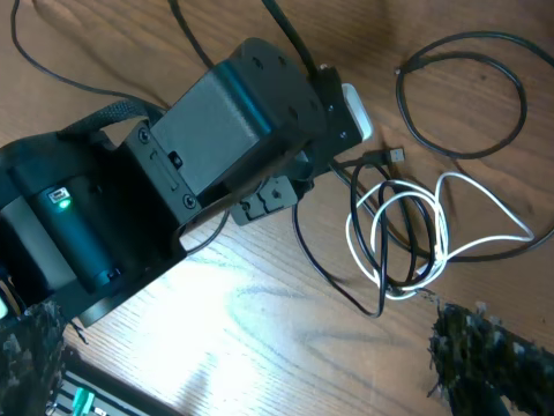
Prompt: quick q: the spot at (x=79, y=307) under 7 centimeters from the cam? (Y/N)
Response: N.

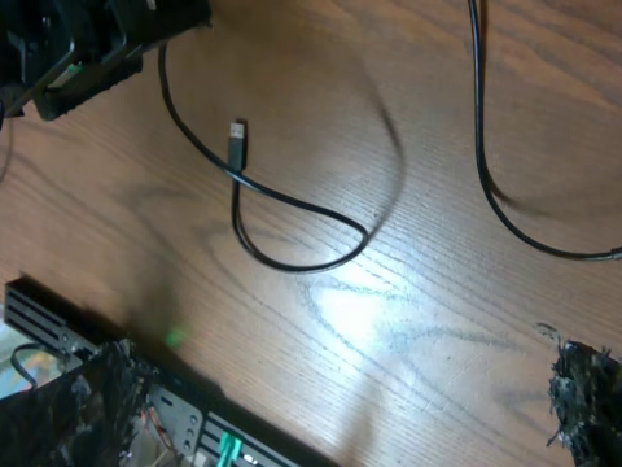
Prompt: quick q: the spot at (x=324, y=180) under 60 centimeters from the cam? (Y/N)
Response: Y.

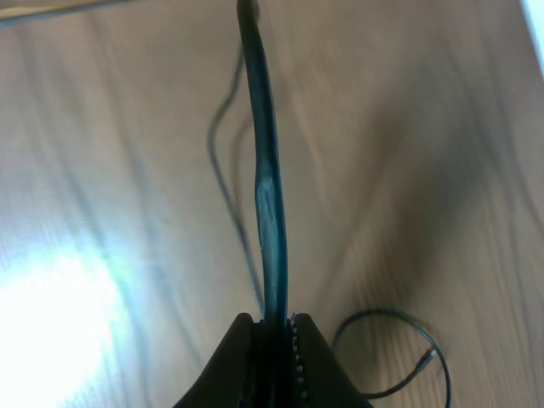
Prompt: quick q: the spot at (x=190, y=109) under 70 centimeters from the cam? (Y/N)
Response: Y.

